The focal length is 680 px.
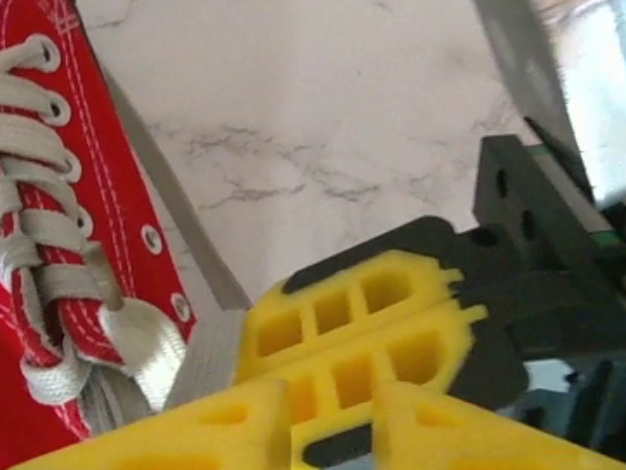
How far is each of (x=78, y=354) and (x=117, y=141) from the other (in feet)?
0.227

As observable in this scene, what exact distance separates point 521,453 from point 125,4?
21.2 centimetres

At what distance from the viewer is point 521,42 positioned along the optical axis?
0.098m

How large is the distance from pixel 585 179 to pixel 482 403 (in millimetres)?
38

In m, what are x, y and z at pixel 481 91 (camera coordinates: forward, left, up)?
(0.349, -0.088, 0.075)

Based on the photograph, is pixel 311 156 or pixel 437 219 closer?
pixel 437 219

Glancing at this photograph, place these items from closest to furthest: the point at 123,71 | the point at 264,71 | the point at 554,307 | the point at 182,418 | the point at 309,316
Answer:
the point at 182,418, the point at 554,307, the point at 309,316, the point at 123,71, the point at 264,71

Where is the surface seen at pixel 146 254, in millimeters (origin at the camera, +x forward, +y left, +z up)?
(173, 42, -5)

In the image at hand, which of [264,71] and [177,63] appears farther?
[264,71]

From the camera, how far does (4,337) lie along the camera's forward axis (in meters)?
0.152

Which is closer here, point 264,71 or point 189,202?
point 189,202

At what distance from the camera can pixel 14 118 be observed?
0.501 feet

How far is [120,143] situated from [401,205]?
142 millimetres

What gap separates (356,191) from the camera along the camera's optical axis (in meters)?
0.279

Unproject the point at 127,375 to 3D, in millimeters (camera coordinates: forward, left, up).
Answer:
(136, 37, -28)

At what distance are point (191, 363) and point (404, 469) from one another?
2.47 inches

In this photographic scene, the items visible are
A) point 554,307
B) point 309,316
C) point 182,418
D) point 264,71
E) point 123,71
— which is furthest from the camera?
point 264,71

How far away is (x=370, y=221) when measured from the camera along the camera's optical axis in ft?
0.918

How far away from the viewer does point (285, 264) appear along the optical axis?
249mm

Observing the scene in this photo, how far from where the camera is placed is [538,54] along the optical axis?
0.092 meters

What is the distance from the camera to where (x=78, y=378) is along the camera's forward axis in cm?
13.1

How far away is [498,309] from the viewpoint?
0.395 ft

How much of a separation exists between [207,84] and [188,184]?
0.041m
